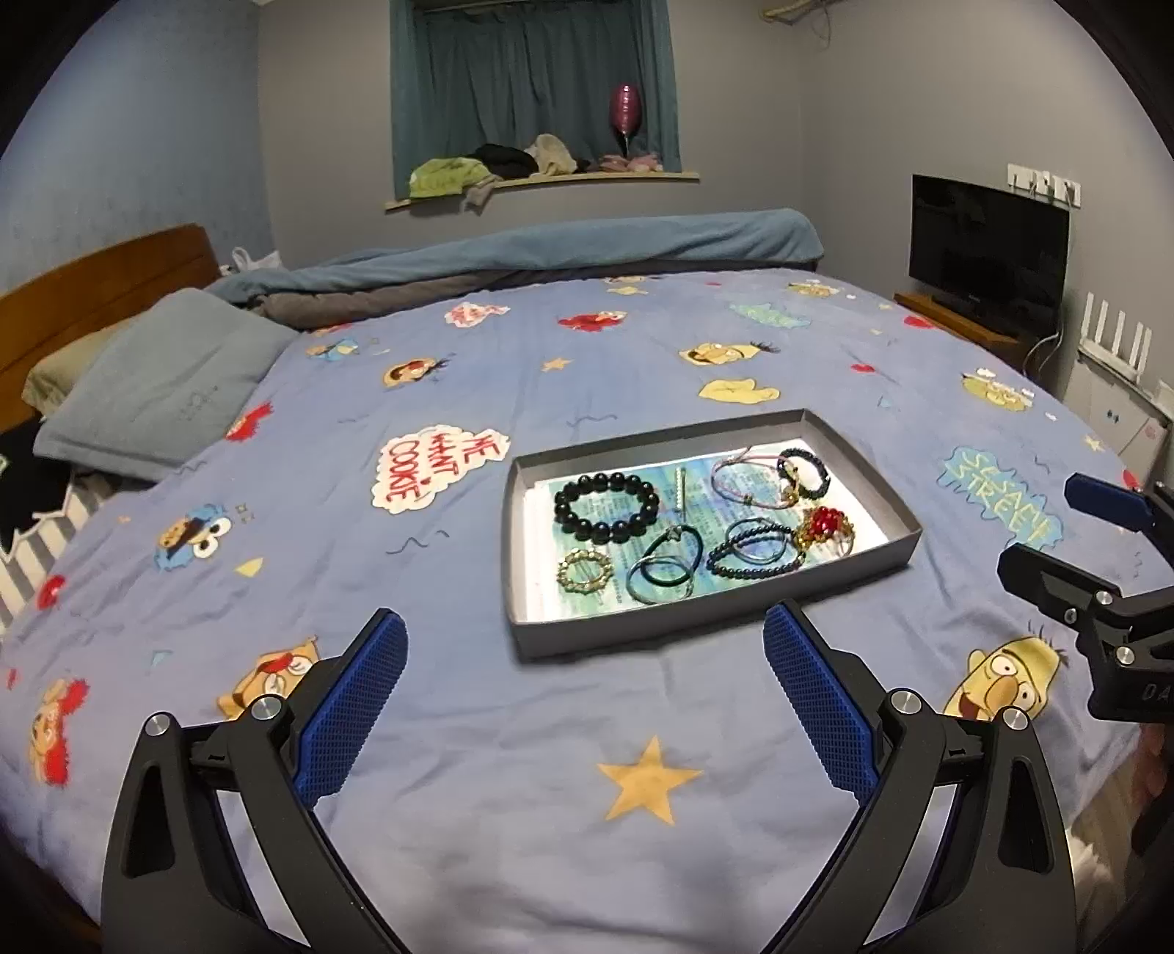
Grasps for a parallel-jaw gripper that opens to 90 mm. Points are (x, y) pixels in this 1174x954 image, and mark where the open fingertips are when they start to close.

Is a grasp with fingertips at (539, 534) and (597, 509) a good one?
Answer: Yes

